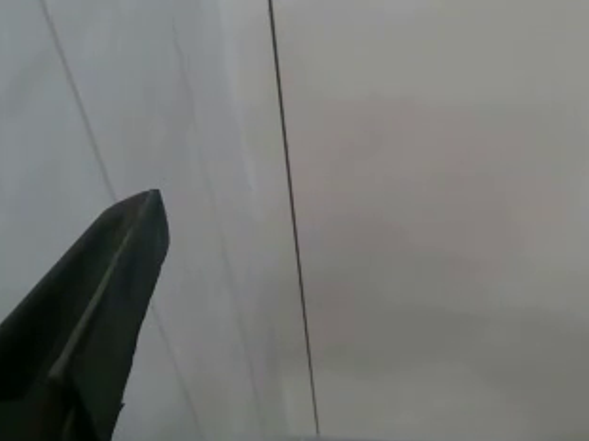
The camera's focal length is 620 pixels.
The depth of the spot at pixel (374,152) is 16.3 inches.
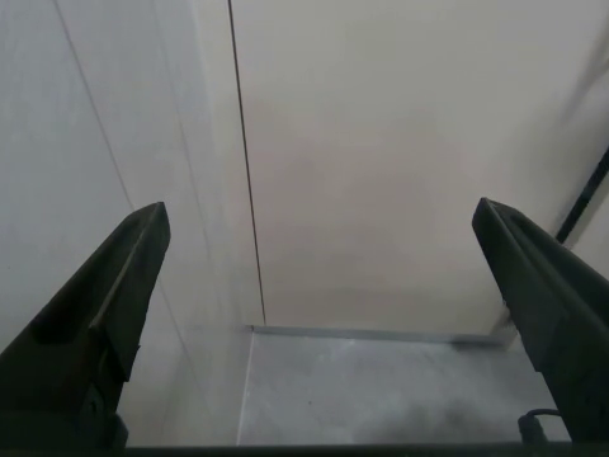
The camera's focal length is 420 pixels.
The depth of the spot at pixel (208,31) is 17.4 inches.
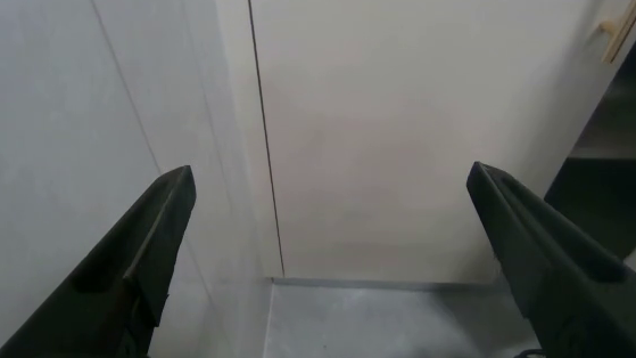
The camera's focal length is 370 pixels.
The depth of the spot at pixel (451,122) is 21.4 inches.
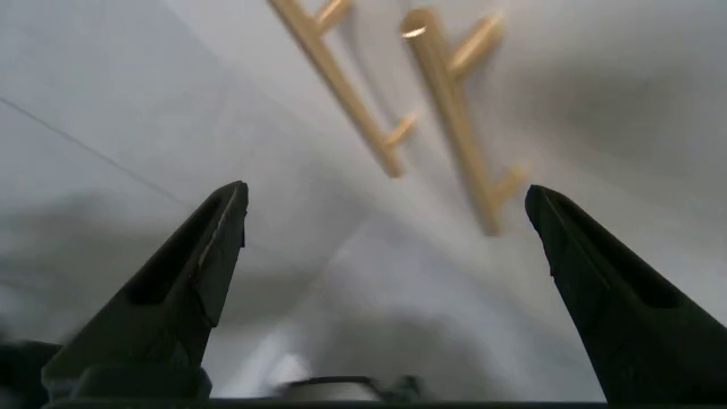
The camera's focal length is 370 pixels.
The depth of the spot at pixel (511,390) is 25.6 inches.
